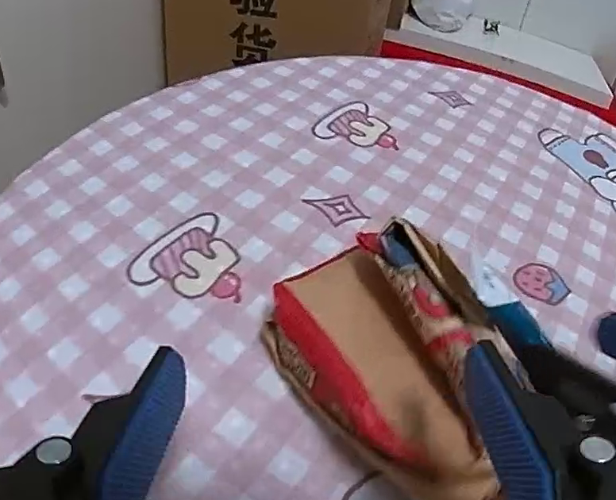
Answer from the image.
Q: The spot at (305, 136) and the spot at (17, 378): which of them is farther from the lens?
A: The spot at (305, 136).
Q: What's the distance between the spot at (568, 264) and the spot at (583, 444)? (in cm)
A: 19.9 centimeters.
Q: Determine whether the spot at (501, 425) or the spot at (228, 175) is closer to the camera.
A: The spot at (501, 425).
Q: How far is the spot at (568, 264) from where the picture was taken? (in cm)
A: 24.3 centimeters.
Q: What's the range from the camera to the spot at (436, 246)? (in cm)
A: 17.1 centimeters.
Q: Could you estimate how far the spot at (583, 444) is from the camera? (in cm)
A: 7.1 centimeters.
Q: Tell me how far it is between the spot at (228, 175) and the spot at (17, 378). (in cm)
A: 15.3 centimeters.
